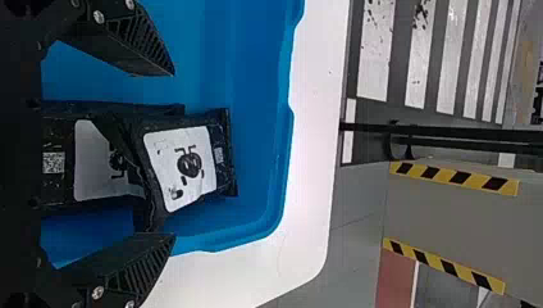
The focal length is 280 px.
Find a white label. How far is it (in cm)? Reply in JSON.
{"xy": [179, 152], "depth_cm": 21.0}
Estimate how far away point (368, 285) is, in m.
2.239
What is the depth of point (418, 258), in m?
2.098
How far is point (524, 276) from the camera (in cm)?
164.8
